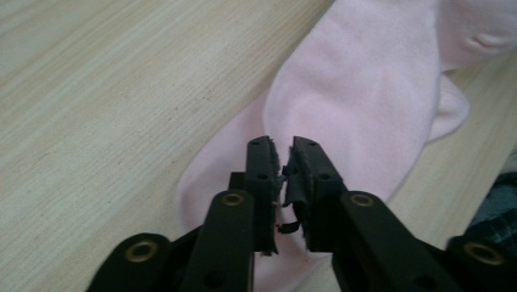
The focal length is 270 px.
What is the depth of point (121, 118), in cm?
13.6
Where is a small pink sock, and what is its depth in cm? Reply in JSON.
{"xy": [361, 95], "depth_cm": 12.1}
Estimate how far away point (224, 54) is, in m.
0.153
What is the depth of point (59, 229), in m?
0.119
